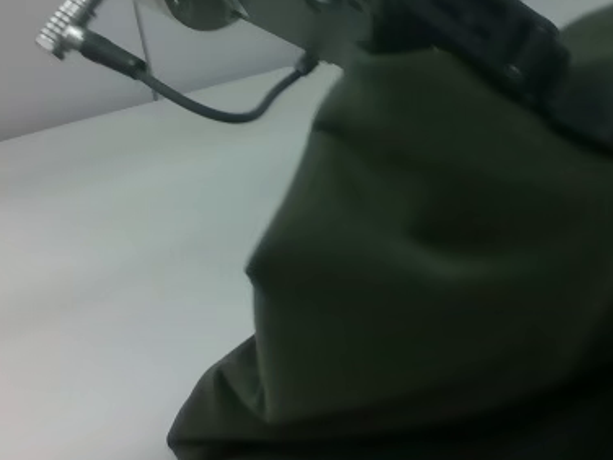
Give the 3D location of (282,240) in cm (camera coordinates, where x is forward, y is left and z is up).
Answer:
(31.2, 0.7, -0.3)

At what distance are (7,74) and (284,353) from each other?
0.634 metres

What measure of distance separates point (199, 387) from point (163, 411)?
19 mm

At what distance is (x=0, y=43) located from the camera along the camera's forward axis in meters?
0.877

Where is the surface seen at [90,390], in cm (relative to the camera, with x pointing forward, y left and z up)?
(47.6, 10.0, -7.4)

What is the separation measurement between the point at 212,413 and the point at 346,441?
7.1 centimetres

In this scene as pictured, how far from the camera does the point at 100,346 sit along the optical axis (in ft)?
1.686

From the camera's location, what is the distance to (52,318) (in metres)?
0.553

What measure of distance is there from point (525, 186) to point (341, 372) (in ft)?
0.296

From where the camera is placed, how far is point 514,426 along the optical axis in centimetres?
38.8

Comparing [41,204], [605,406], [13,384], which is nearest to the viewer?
[605,406]

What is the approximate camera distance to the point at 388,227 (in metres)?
0.309

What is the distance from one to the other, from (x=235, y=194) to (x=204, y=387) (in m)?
0.246

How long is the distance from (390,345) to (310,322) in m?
0.029

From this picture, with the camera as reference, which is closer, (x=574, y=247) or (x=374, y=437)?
(x=574, y=247)

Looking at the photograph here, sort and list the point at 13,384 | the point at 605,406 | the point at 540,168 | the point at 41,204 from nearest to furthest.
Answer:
the point at 540,168, the point at 605,406, the point at 13,384, the point at 41,204

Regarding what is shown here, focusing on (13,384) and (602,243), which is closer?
(602,243)

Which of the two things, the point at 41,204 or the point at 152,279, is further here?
the point at 41,204

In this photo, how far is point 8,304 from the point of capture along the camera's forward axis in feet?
1.905

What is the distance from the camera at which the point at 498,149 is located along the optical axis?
0.987ft

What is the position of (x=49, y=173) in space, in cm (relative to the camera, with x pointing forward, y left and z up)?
(79.0, 19.9, 4.5)

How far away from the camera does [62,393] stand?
1.567 feet

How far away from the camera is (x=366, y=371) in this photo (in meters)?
0.338
